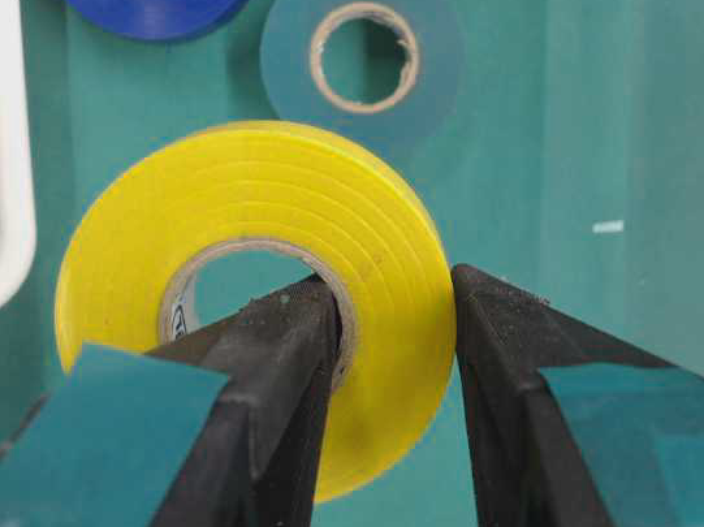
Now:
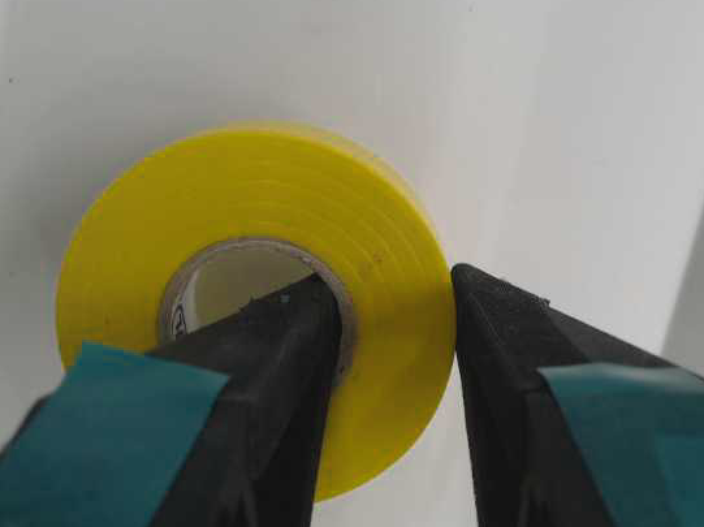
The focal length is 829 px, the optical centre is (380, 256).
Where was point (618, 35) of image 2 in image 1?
out of view
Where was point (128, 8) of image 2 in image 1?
out of view
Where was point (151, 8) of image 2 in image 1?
out of view
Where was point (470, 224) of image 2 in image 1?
out of view
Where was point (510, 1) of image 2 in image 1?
out of view
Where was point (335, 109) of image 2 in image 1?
out of view
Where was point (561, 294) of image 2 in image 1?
out of view
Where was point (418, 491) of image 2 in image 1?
out of view
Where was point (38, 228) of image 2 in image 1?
out of view
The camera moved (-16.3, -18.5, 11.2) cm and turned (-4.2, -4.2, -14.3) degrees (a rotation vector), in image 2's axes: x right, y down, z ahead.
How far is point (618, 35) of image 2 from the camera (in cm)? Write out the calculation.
Same point in image 1: out of view, so can't triangulate
Depth by eye ≈ 16.5 cm
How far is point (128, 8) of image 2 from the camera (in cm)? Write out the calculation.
Same point in image 1: out of view, so can't triangulate
Depth by eye ≈ 16.9 cm
